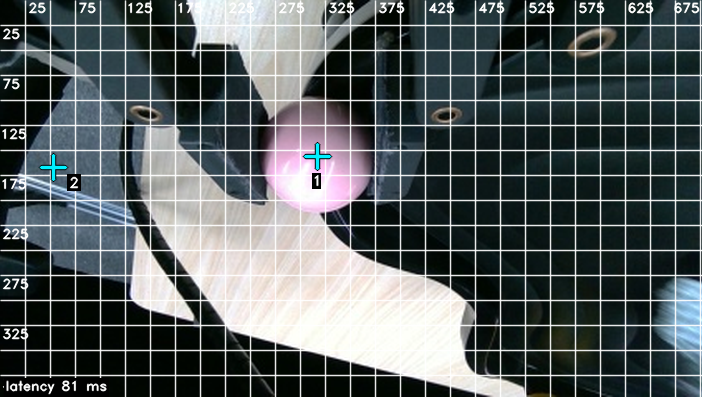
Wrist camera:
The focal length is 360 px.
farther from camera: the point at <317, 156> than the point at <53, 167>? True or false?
false
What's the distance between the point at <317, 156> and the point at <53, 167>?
Straight-line distance, the point at <317, 156> to the point at <53, 167>: 1.412 m.
